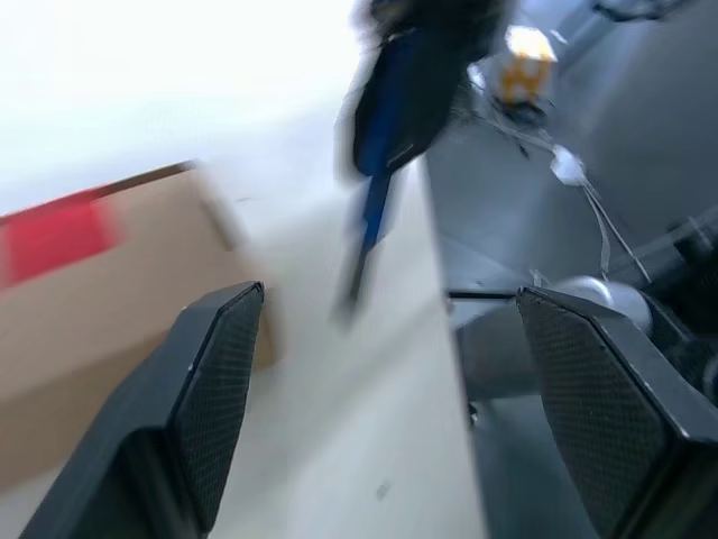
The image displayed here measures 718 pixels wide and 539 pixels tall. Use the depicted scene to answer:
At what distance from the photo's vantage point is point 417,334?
243 millimetres

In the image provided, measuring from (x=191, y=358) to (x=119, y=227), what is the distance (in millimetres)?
167

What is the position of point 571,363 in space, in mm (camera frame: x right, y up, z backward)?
(39, -17, -79)

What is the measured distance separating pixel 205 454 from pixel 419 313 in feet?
0.637

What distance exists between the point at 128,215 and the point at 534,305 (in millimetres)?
189

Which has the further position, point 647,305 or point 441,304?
point 647,305

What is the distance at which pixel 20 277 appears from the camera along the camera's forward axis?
0.612ft

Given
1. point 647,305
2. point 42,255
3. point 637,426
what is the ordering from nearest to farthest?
point 637,426 → point 42,255 → point 647,305

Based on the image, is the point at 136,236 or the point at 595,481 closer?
the point at 595,481

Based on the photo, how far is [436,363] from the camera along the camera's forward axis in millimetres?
233

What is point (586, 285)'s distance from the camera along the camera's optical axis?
1.496 ft

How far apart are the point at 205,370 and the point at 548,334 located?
0.067 m

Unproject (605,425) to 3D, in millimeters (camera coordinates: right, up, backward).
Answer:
(39, -24, -68)

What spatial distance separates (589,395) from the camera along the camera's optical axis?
0.238 ft

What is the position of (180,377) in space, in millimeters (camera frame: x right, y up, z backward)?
(-25, -15, -63)

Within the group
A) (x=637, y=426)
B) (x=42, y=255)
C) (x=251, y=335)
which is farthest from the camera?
(x=42, y=255)

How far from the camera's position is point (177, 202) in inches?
8.56

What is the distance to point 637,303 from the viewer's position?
424mm

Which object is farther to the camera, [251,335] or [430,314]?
[430,314]

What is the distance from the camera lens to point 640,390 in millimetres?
62

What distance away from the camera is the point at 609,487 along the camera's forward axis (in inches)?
2.62

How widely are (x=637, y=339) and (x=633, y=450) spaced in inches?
0.70
